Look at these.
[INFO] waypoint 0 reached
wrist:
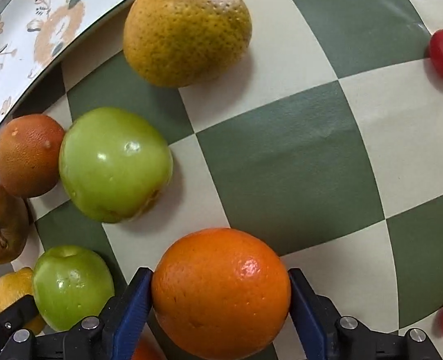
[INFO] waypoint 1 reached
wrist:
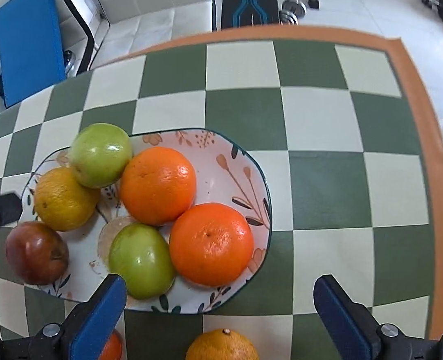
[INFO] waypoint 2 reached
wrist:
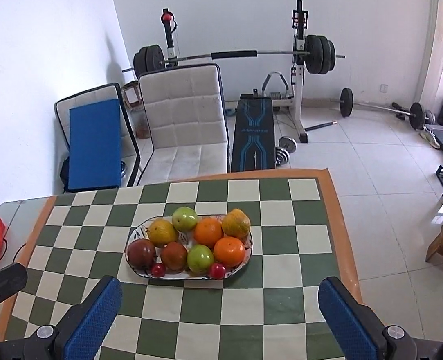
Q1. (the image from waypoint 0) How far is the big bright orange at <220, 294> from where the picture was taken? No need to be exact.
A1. In camera coordinates, the big bright orange at <220, 294> has a depth of 0.08 m.

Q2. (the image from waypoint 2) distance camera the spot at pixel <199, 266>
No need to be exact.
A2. Seen from the camera, the spot at pixel <199, 266> lies at a depth of 0.46 m.

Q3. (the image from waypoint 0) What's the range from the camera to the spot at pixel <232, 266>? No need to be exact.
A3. Along the camera's viewing axis, the spot at pixel <232, 266> is 0.08 m out.

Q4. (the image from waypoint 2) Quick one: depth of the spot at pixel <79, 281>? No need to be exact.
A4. The spot at pixel <79, 281> is at a depth of 0.50 m.

